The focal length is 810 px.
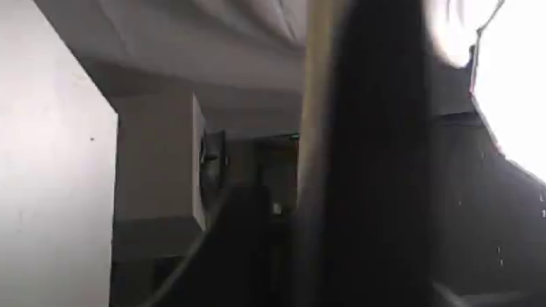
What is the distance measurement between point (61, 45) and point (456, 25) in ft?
7.126

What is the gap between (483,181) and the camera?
6.079m

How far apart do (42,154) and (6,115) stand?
83 millimetres

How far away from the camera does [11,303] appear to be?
24.53 inches

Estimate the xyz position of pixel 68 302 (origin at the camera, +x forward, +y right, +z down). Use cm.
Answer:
(75.2, -18.1, 13.0)

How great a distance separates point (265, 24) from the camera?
7.962 ft

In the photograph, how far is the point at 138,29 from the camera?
2374 mm

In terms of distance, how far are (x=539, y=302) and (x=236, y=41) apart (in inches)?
162.53

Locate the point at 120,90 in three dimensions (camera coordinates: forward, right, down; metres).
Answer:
(2.773, -0.517, -0.215)

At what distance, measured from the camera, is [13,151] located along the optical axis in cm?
63.5

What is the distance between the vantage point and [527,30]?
9.235 feet

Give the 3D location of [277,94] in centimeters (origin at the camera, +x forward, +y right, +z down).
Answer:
(292.3, 1.6, -21.0)

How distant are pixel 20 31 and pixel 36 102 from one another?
6.6 centimetres

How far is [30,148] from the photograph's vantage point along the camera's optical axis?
0.671m

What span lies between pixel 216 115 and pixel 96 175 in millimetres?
2200

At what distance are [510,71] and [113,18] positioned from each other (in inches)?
54.46

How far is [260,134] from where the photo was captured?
3.275 m

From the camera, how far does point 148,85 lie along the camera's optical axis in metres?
2.763
